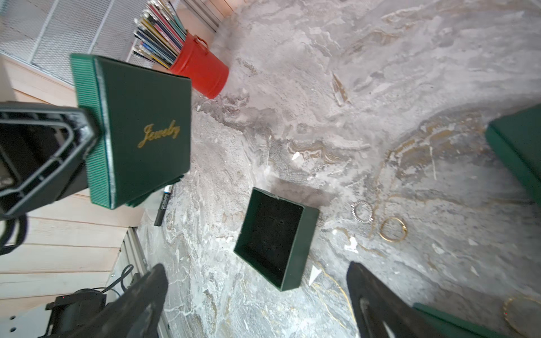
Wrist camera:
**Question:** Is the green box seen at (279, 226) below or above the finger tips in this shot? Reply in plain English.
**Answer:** The green box seen at (279, 226) appears above the finger tips in the shot.

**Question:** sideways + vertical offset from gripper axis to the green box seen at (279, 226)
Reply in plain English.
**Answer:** The in-plane displacement from the gripper axis to the green box seen at (279, 226) amounts to 0.8 inches to the right and 2.8 inches down.

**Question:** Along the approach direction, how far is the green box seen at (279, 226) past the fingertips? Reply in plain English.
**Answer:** The approach-axis offset between the TCP and the green box seen at (279, 226) is 4.3 inches.

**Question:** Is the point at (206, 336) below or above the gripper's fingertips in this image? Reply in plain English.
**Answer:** The point at (206, 336) appears below the gripper's fingertips in the image.

